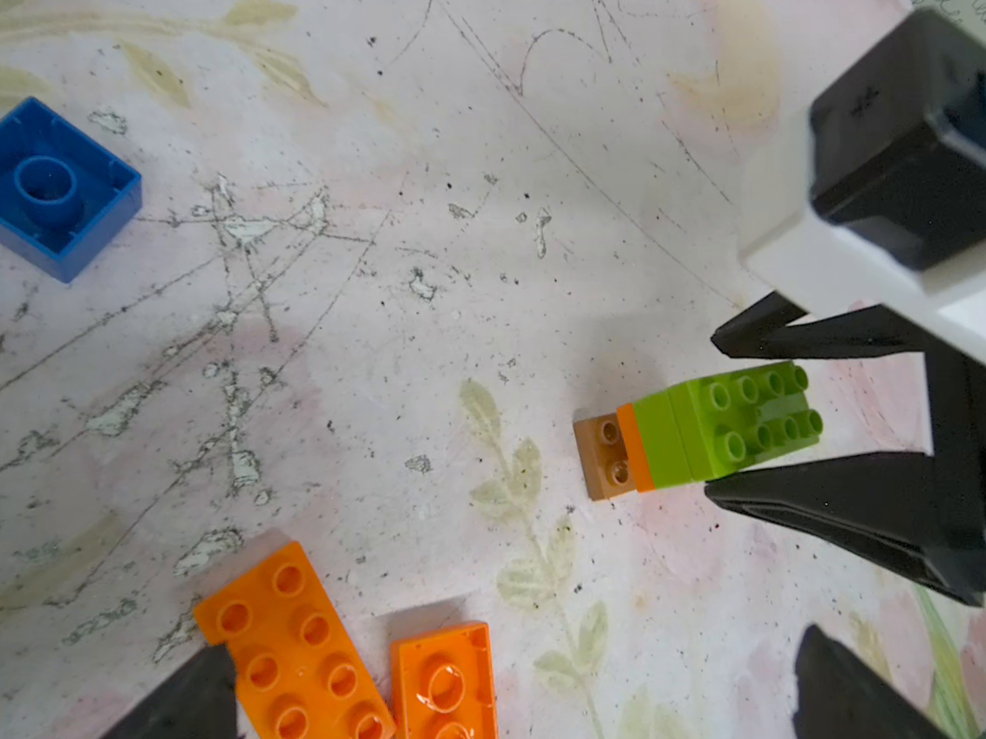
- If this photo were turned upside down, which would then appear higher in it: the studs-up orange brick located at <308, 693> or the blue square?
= the studs-up orange brick
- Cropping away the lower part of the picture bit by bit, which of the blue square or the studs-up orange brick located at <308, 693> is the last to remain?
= the blue square
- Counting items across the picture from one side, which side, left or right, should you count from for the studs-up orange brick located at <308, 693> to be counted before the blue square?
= right
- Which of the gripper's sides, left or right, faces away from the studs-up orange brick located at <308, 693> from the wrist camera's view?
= right
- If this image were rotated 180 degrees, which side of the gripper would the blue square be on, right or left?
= right
